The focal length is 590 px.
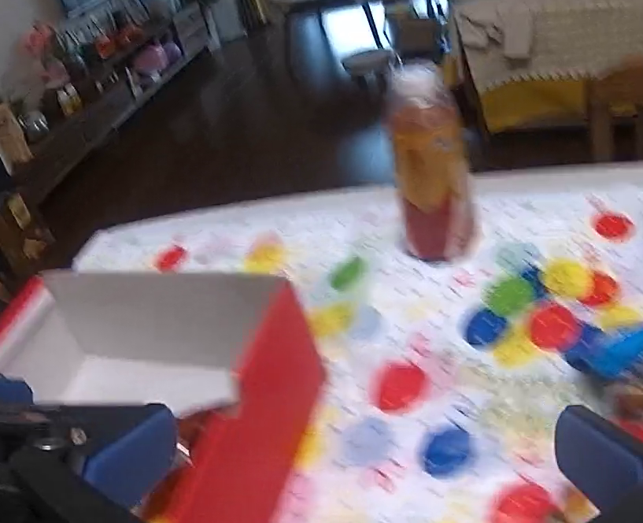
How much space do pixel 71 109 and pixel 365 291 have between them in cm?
289.1

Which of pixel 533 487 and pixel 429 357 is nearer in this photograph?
pixel 533 487

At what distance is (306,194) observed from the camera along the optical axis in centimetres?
227.8

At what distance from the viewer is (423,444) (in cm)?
40.3

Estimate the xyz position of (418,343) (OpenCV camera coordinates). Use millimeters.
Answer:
(81, 68, 485)

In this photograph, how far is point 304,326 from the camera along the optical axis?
17.03 inches

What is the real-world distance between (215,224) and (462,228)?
0.327m

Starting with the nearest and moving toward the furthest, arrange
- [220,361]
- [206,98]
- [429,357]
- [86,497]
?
[86,497] → [429,357] → [220,361] → [206,98]

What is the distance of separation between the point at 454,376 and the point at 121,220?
2.290 m

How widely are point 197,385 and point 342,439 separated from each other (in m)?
0.155

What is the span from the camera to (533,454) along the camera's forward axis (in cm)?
37.0

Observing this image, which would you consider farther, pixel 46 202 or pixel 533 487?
pixel 46 202

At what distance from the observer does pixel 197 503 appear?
30.2cm

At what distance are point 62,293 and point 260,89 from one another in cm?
308.0

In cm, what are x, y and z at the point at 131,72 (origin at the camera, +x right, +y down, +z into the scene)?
(-121.1, -118.1, 343.3)

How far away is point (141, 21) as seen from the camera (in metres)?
3.743

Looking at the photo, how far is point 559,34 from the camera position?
1.741 meters

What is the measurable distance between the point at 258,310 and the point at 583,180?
0.397 meters

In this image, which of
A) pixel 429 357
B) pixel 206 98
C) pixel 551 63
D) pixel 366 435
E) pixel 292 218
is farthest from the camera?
pixel 206 98

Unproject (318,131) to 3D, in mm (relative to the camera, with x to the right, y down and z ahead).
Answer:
(-19, -605, 2708)

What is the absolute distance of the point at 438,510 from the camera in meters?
0.358

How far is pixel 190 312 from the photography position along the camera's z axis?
1.584 ft

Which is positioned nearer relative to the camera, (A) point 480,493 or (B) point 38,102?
(A) point 480,493
